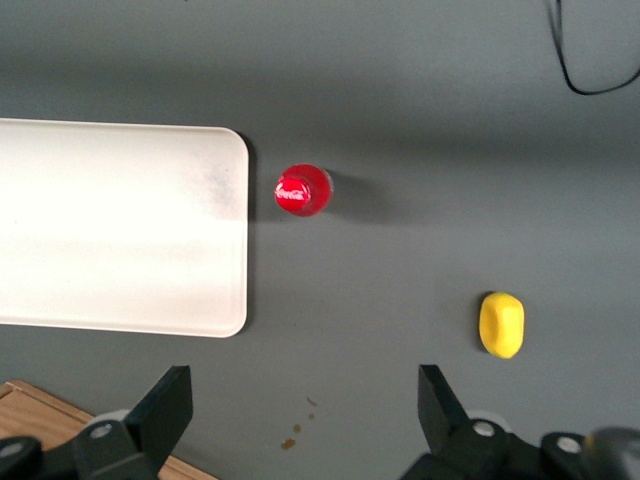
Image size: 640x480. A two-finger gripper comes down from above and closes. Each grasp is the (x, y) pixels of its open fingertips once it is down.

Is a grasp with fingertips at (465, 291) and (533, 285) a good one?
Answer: No

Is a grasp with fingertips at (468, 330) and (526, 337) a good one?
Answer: Yes

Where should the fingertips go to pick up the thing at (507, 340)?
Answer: [[466, 322], [531, 322]]

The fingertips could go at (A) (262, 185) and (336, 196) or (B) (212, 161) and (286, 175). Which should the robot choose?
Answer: A

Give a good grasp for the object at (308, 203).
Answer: [[262, 189], [335, 196]]

